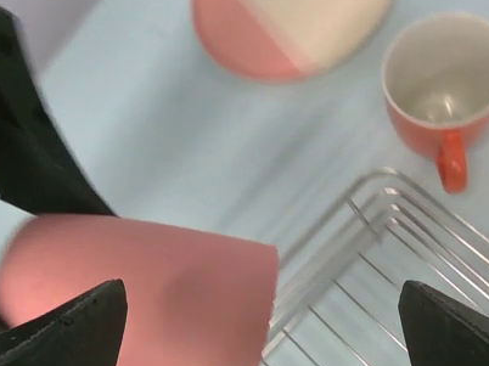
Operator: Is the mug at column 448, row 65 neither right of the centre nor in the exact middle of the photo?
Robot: no
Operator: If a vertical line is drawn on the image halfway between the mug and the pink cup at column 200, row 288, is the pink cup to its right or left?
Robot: left
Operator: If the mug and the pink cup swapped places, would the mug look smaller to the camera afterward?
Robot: no
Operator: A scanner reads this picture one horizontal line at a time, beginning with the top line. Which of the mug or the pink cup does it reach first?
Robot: the mug
